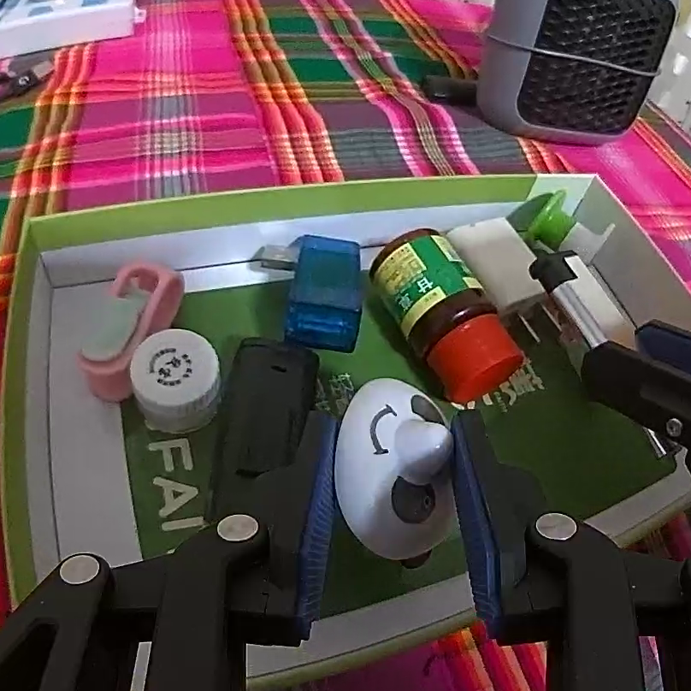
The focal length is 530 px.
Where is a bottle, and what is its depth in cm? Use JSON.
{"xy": [442, 309], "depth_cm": 16.4}
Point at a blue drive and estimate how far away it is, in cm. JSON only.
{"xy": [322, 290], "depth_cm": 15.9}
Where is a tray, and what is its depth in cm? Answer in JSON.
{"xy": [35, 325], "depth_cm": 14.2}
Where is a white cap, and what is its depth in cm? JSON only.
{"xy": [175, 372], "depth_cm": 13.9}
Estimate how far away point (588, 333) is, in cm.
15.6
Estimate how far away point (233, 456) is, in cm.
12.6
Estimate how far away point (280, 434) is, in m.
0.134
